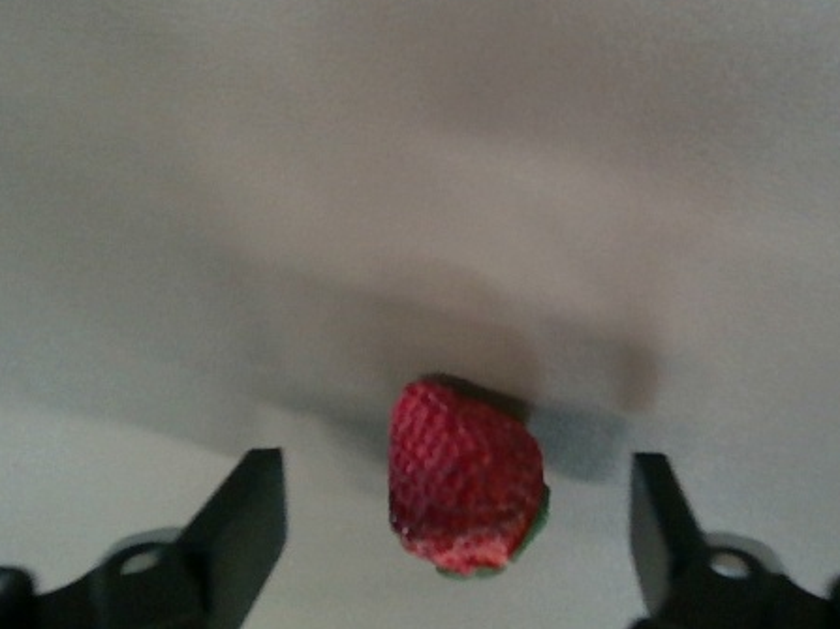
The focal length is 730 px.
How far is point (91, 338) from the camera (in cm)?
15.7
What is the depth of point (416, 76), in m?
0.12
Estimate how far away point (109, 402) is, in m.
0.17
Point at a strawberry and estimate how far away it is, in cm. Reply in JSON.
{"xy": [466, 474], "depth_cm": 14.0}
